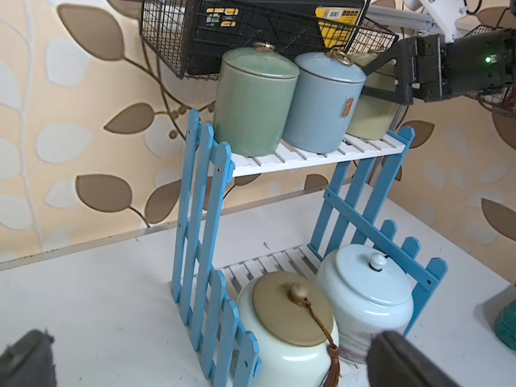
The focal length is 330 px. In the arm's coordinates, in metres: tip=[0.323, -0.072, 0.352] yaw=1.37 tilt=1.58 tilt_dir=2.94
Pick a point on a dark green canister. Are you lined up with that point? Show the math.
Dark green canister: at (259, 76)
Where the gripper would land if it went straight down: below the picture
Gap right in the picture: about 0.041 m
Gap up in the picture: about 0.244 m
Picture right, in the arm's axes = (cos(yaw), sin(yaw)) = (cos(1.37), sin(1.37)) = (0.199, 0.980)
Picture up, in the arm's axes = (-sin(yaw), cos(yaw)) = (-0.980, 0.199)
Move = gap right * picture right + gap up * picture up = 0.041 * (0.199, 0.980) + 0.244 * (-0.980, 0.199) = (-0.231, 0.089) m
Goal = tip + move = (0.323, -0.072) + (-0.231, 0.089) = (0.092, 0.017) m
Distance to move = sqrt((-0.231)^2 + 0.089^2) = 0.248 m
Lined up (within 0.02 m)? 0.248 >= 0.02, so no
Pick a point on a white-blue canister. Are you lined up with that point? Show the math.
White-blue canister: at (331, 80)
Where the gripper would land if it went straight down: below the picture
Gap right in the picture: about 0.120 m
Gap up in the picture: about 0.276 m
Picture right, in the arm's axes = (cos(yaw), sin(yaw)) = (cos(1.37), sin(1.37)) = (0.199, 0.980)
Picture up, in the arm's axes = (-sin(yaw), cos(yaw)) = (-0.980, 0.199)
Move = gap right * picture right + gap up * picture up = 0.120 * (0.199, 0.980) + 0.276 * (-0.980, 0.199) = (-0.247, 0.173) m
Goal = tip + move = (0.323, -0.072) + (-0.247, 0.173) = (0.076, 0.101) m
Distance to move = sqrt((-0.247)^2 + 0.173^2) = 0.302 m
Lined up (within 0.02 m)? 0.302 >= 0.02, so no
